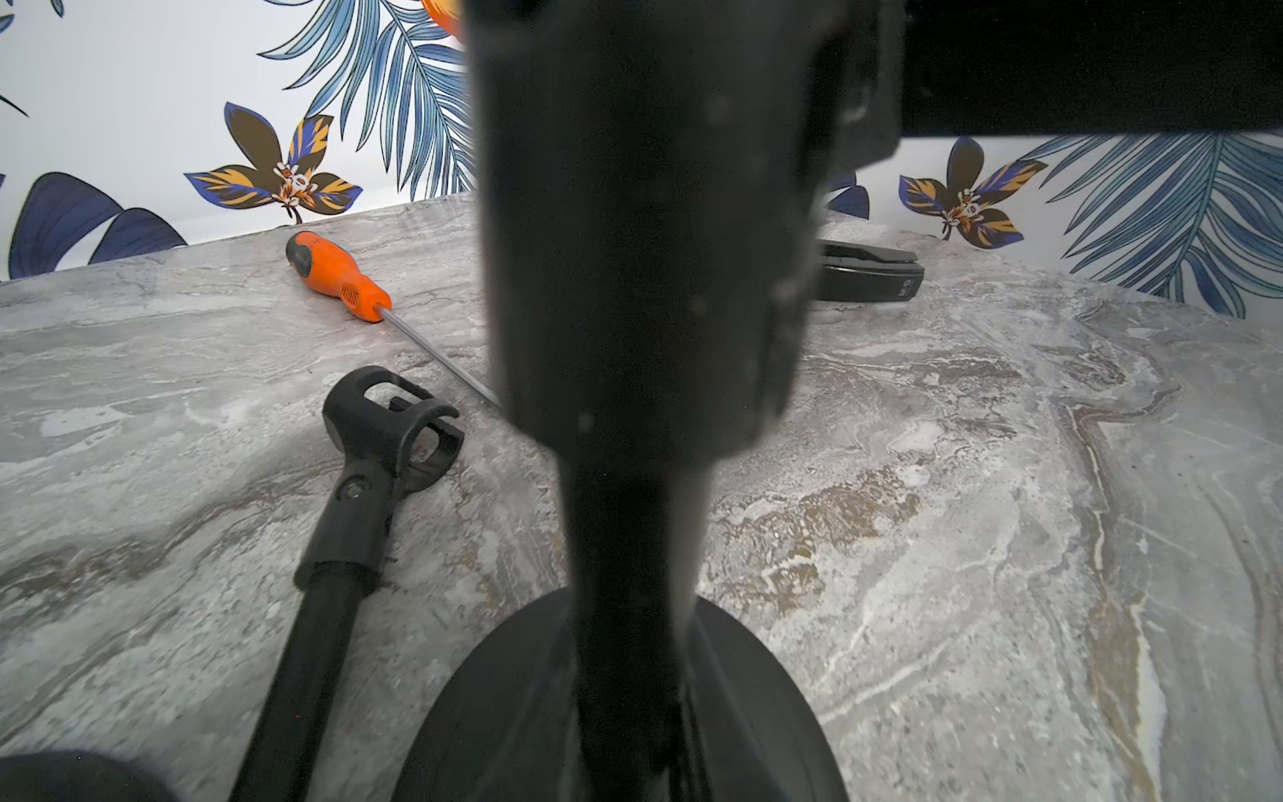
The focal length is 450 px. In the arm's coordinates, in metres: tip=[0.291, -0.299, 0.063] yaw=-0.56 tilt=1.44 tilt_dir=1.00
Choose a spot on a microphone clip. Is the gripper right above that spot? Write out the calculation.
Microphone clip: at (388, 430)
Where the gripper would land: (621, 746)
Gap right in the picture ≈ -0.091 m
Gap up in the picture ≈ 0.082 m
Picture right, in the arm's axes = (cos(yaw), sin(yaw)) = (cos(-0.56), sin(-0.56)) = (0.847, -0.531)
Picture up, in the arm's axes = (-sin(yaw), cos(yaw)) = (0.531, 0.847)
Move = gap right × picture right + gap up × picture up = -0.091 × (0.847, -0.531) + 0.082 × (0.531, 0.847) = (-0.034, 0.118) m
Target = tip + move = (0.291, -0.299) + (-0.034, 0.118) = (0.257, -0.181) m
Distance to move = √((-0.034)² + 0.118²) = 0.123 m
Lined up (within 0.02 m)? 0.123 ≥ 0.02, so no
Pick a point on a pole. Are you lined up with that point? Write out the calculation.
Pole: at (326, 625)
Where the gripper would land: (621, 746)
Gap right in the picture ≈ -0.087 m
Gap up in the picture ≈ 0.020 m
Picture right, in the arm's axes = (cos(yaw), sin(yaw)) = (cos(-0.56), sin(-0.56)) = (0.847, -0.531)
Picture up, in the arm's axes = (-sin(yaw), cos(yaw)) = (0.531, 0.847)
Move = gap right × picture right + gap up × picture up = -0.087 × (0.847, -0.531) + 0.020 × (0.531, 0.847) = (-0.063, 0.063) m
Target = tip + move = (0.291, -0.299) + (-0.063, 0.063) = (0.228, -0.236) m
Distance to move = √((-0.063)² + 0.063²) = 0.089 m
Lined up (within 0.02 m)? 0.089 ≥ 0.02, so no
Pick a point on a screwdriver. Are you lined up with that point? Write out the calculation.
Screwdriver: at (339, 278)
Where the gripper would land: (621, 746)
Gap right in the picture ≈ -0.187 m
Gap up in the picture ≈ 0.225 m
Picture right, in the arm's axes = (cos(yaw), sin(yaw)) = (cos(-0.56), sin(-0.56)) = (0.847, -0.531)
Picture up, in the arm's axes = (-sin(yaw), cos(yaw)) = (0.531, 0.847)
Move = gap right × picture right + gap up × picture up = -0.187 × (0.847, -0.531) + 0.225 × (0.531, 0.847) = (-0.039, 0.290) m
Target = tip + move = (0.291, -0.299) + (-0.039, 0.290) = (0.252, -0.009) m
Distance to move = √((-0.039)² + 0.290²) = 0.293 m
Lined up (within 0.02 m)? 0.293 ≥ 0.02, so no
